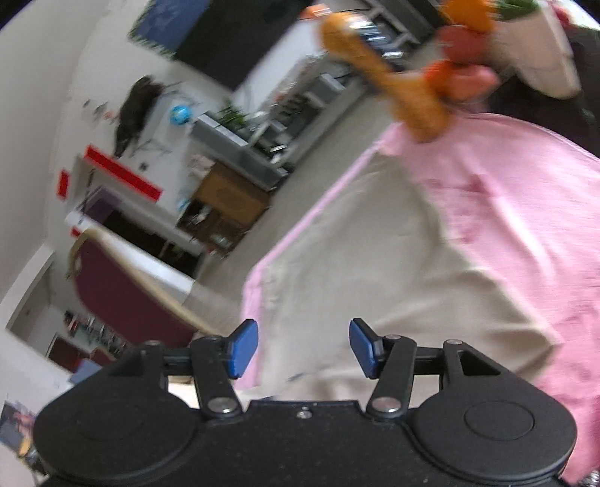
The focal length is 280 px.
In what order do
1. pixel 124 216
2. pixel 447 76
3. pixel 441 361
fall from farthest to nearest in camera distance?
pixel 124 216
pixel 447 76
pixel 441 361

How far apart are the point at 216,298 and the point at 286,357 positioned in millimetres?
2120

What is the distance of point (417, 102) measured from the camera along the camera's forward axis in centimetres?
38.0

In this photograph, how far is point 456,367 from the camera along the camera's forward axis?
7.1cm

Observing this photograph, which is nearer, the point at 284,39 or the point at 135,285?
the point at 135,285

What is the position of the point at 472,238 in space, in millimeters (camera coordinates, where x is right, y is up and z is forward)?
(196, 25, 289)

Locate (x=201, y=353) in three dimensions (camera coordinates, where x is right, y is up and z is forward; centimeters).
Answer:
(-3.3, -3.0, 8.2)

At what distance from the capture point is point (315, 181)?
6.254ft

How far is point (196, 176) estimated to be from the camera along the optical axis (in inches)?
91.07

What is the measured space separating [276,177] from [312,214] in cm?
188.8

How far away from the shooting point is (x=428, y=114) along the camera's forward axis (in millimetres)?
392

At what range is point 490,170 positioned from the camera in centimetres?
30.1

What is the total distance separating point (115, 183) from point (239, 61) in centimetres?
207.4

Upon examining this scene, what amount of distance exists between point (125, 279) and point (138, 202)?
9.391 ft

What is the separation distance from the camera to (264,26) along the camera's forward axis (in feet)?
5.415

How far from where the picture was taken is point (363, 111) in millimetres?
1858

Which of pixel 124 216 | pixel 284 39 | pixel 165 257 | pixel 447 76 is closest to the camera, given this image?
pixel 447 76

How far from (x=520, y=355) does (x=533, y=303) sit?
51 mm

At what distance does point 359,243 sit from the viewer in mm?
471

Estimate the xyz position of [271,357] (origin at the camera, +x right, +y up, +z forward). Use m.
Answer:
(-0.064, -0.181, 0.497)

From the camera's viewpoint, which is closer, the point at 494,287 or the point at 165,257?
the point at 494,287

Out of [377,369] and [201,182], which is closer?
[377,369]

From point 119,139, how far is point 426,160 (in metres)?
2.721
